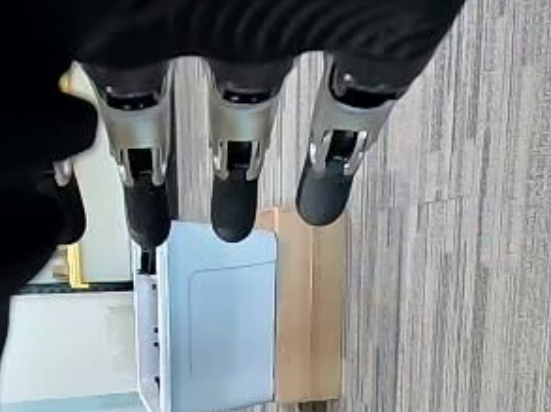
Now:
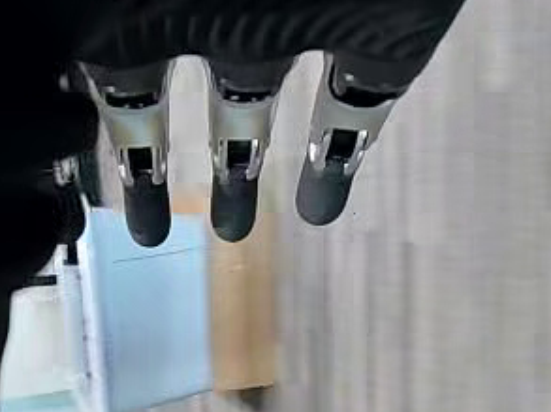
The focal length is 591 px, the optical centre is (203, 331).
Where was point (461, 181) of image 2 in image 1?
[542, 207]
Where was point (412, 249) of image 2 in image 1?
[487, 273]
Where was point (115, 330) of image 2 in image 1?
[185, 335]
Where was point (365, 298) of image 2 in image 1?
[436, 318]
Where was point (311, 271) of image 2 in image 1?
[381, 289]
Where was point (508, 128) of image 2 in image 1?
out of view
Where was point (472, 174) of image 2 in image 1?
out of view
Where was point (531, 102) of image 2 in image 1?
out of view
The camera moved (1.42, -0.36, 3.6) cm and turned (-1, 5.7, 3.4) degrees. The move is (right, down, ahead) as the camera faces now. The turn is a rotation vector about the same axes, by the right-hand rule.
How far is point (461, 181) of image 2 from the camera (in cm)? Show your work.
Same point in image 1: (542, 207)
Lens distortion: small
Corrected for the turn = (542, 207) rotated by (1, -5.7, -3.4) degrees = (461, 185)
Disparity in y = 185 - 181 = 4 px, too small to triangulate
Depth: about 76.9 cm
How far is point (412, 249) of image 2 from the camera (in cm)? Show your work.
Same point in image 1: (487, 273)
Lens distortion: small
Corrected for the turn = (487, 273) rotated by (1, -5.7, -3.4) degrees = (414, 251)
Disparity in x = 414 - 412 = 2 px, too small to triangulate
Depth: about 86.3 cm
